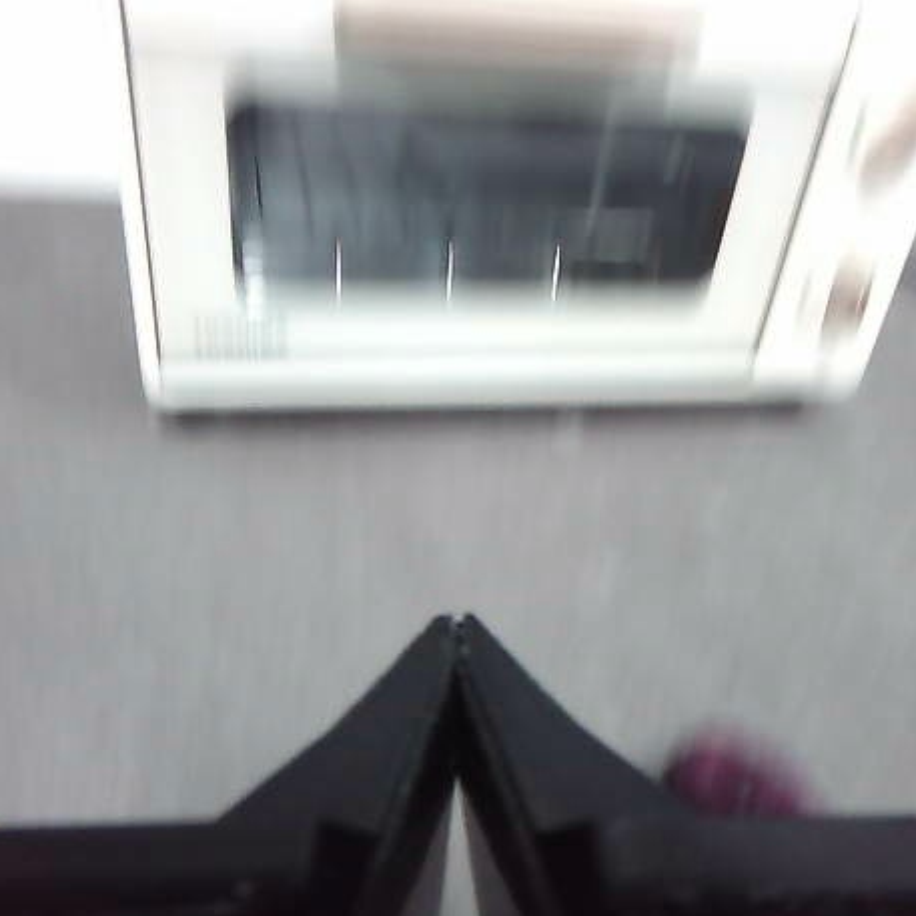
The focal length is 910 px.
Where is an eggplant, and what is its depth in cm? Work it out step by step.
Location: (742, 776)
Endpoints: (662, 768), (798, 773)
Apparent size = √((798 - 662)² + (773 - 768)²) = 136 px
Actual size ≈ 4.9 cm
Distance = focal length × actual size / apparent size = 910 × 4.9 / 136 = 32.8 cm
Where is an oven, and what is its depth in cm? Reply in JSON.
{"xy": [490, 201], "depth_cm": 39.5}
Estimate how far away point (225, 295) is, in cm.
38.8
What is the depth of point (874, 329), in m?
0.458
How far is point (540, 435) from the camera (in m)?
0.494
